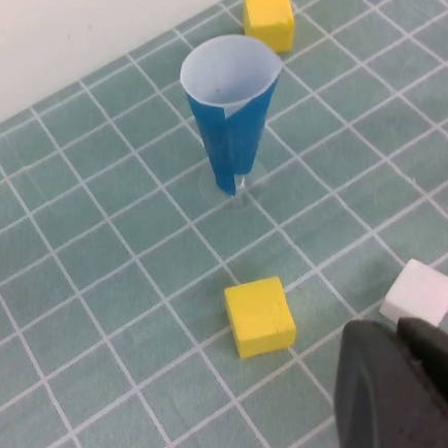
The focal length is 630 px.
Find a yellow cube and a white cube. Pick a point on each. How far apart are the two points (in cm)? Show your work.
Yellow cube: at (258, 317), depth ~ 39.5 cm
White cube: at (421, 294), depth ~ 39.6 cm
Offset across the image ~ 10.3 cm
Depth offset = 39.6 - 39.5 = 0.1 cm
Straight-line distance = sqrt(offset across the image**2 + depth offset**2) = sqrt(10.3**2 + 0.1**2) = 10.3 cm
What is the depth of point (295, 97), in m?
0.532
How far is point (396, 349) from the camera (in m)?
0.100
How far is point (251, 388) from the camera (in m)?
0.411
